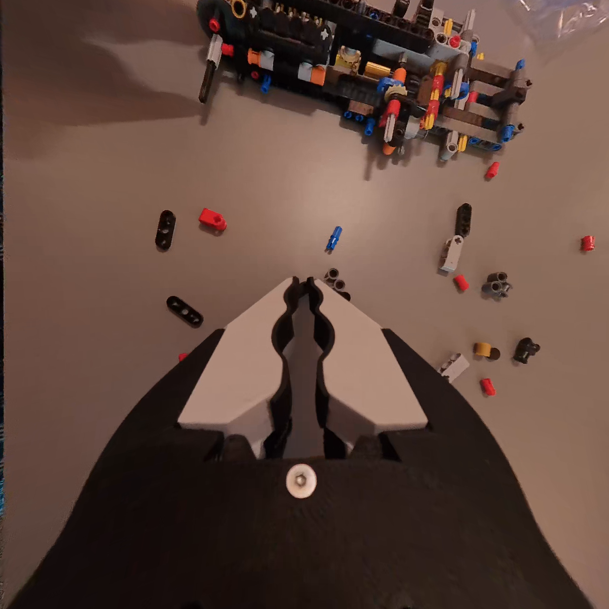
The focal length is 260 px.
In terms of distance to the camera, which is greater: the point at (204, 550) or the point at (320, 98)?
The point at (320, 98).
Can you see whether the point at (445, 3) or the point at (491, 390) is farther from the camera?
The point at (445, 3).
Along the viewing direction, how far away is the blue pin near (333, 238)? Measure in millimeters. Roughly is fine.
161 millimeters.
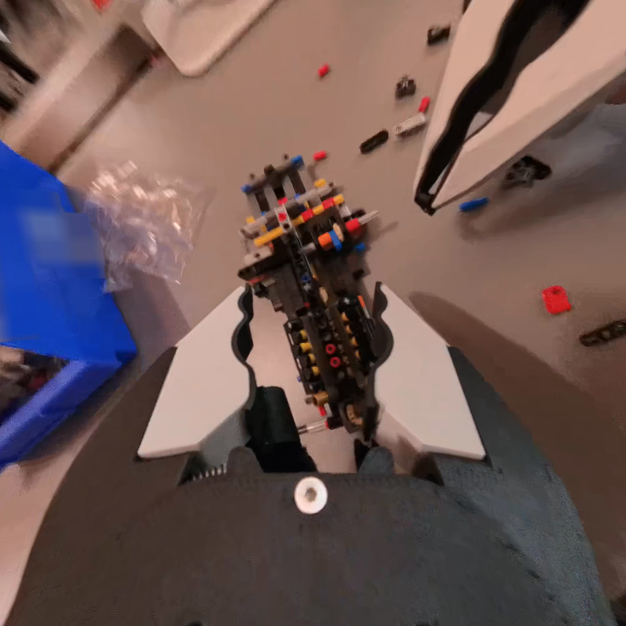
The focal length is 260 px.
In terms of distance to the camera, which is greater: the point at (426, 468) or the lego assembly near (305, 288)?
The lego assembly near (305, 288).
Can you see whether the point at (574, 465) or the point at (49, 462) is farther from the camera?
The point at (49, 462).
Along the viewing direction, how far away is the point at (409, 533)? Measure in millimeters. Roughly is fine.
44 millimeters.
